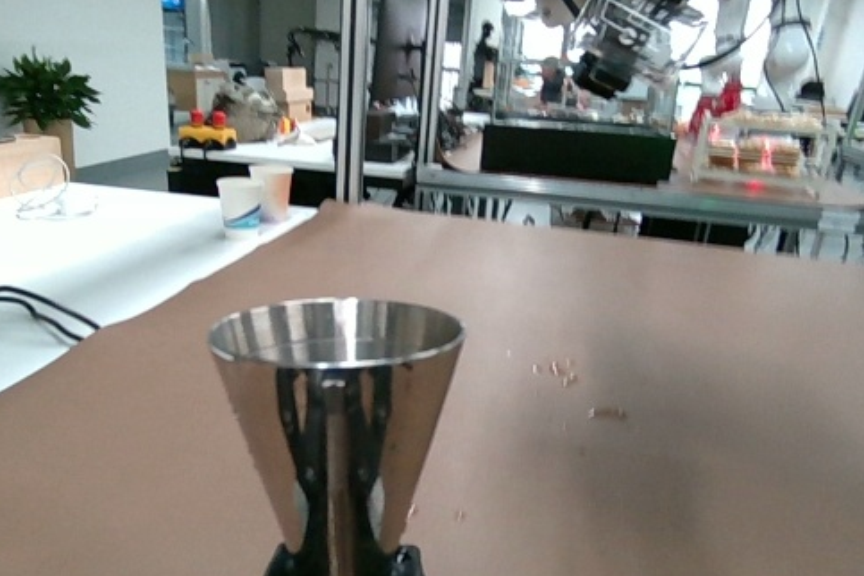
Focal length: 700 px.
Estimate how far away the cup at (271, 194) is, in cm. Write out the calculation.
Actual span ≈ 9.0 cm
Edge pixels: (271, 165), (271, 220)
Span in pixels = 220 - 165 = 55 px
Distance from the camera = focal length × actual span / span in pixels = 700 × 9.0 / 55 = 114.5 cm
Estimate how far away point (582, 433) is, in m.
0.539
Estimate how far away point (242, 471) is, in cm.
46.5
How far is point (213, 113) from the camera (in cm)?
198.1
